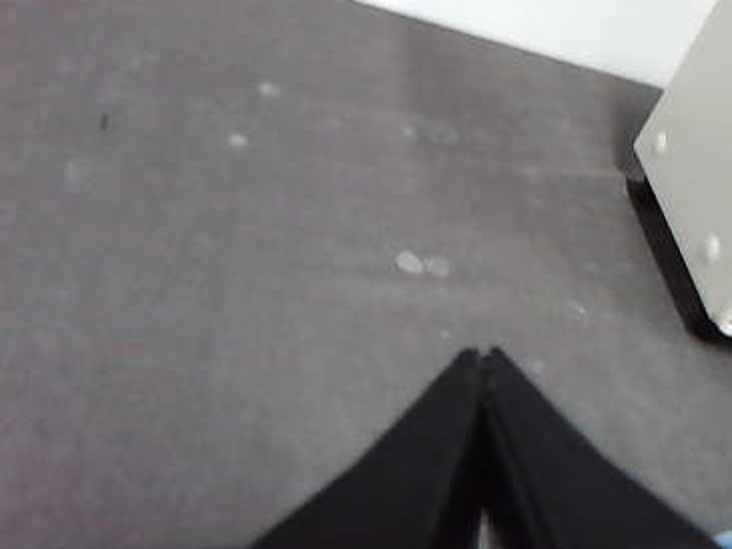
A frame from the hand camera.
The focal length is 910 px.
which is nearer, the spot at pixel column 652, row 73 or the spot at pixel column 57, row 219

The spot at pixel column 57, row 219

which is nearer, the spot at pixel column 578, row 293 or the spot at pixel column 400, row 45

The spot at pixel column 578, row 293

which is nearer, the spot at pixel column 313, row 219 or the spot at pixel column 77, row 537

The spot at pixel column 77, row 537

